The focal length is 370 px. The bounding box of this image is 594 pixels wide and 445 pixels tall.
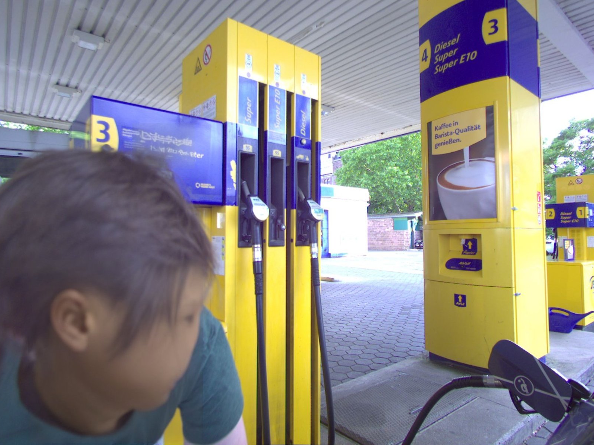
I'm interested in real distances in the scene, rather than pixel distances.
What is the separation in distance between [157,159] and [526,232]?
11.2 feet

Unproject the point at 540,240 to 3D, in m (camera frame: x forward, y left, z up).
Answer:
(3.64, -2.37, -0.17)

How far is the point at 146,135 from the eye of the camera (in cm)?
123

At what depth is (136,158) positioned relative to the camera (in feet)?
3.95

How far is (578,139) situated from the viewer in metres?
23.4

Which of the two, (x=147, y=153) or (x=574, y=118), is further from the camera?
(x=574, y=118)

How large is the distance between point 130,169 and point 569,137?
31166mm

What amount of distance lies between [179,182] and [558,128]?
28.5 m

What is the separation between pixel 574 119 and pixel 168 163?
28.6m

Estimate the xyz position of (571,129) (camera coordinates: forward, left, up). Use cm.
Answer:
(2275, -1673, 549)

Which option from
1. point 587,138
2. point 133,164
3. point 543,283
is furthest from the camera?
point 587,138

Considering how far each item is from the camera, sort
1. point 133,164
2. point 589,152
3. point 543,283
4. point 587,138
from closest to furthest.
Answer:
1. point 133,164
2. point 543,283
3. point 589,152
4. point 587,138

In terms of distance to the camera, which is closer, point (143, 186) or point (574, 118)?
point (143, 186)

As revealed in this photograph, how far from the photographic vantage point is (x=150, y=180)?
1219mm

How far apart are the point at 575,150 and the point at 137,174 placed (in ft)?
106

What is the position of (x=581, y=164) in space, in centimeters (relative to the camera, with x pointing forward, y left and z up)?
(2243, -1707, 340)

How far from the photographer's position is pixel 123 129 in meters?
1.19

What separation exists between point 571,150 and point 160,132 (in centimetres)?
2876

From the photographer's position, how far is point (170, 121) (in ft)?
4.28

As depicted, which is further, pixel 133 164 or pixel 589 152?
pixel 589 152

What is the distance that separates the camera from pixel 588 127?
2260cm

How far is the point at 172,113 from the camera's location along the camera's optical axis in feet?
4.21

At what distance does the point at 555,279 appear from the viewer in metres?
5.34
